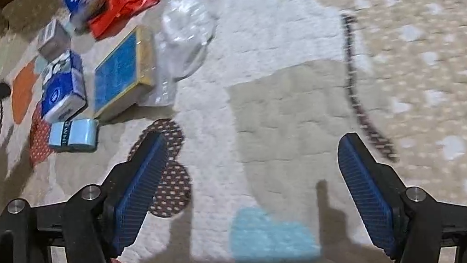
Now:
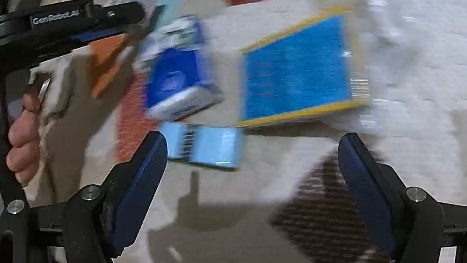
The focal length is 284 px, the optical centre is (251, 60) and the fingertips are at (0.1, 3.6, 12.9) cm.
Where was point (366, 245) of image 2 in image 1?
[170, 188]
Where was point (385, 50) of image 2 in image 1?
[172, 51]
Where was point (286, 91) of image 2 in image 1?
[112, 87]
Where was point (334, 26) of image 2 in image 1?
[133, 38]
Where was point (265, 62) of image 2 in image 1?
[105, 72]
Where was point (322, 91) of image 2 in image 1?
[125, 80]
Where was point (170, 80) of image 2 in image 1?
[55, 93]
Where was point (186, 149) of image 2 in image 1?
[65, 139]
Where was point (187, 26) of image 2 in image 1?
[67, 57]
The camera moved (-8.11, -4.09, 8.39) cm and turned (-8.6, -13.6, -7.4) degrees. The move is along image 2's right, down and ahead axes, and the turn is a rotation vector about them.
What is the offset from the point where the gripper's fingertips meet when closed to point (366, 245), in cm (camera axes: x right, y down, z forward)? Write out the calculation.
Same point in image 1: (170, 188)
Lens distortion: too large to triangulate
Estimated depth: about 11.8 cm
Right of the camera: about 6.1 cm
Down from the camera: about 9.8 cm
Offset = (right, down, depth) - fingertips = (6.1, 9.8, 11.8) - (0.1, 3.6, 12.9) = (6.0, 6.2, -1.1) cm
Between the fingers? no
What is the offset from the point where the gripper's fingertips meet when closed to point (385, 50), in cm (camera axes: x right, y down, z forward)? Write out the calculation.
Same point in image 1: (172, 51)
Lens distortion: too large to triangulate
Estimated depth: about 15.0 cm
Right of the camera: about 7.7 cm
Down from the camera: about -0.6 cm
Offset = (right, down, depth) - fingertips = (7.7, -0.6, 15.0) - (0.1, 3.6, 12.9) = (7.6, -4.2, 2.1) cm
Between the fingers? no
